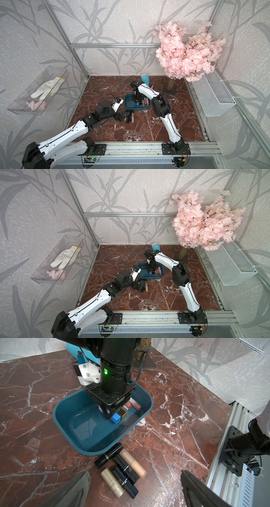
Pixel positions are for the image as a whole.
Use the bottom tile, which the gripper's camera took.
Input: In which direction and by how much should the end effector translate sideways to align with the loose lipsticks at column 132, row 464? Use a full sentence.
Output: Measured left/right from the fingertips, the loose lipsticks at column 132, row 464 sit 0.5 centimeters to the left.
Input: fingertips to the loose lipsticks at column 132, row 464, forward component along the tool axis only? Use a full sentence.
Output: The loose lipsticks at column 132, row 464 lie ahead of the gripper tips, along the gripper axis, by 10.9 centimeters.
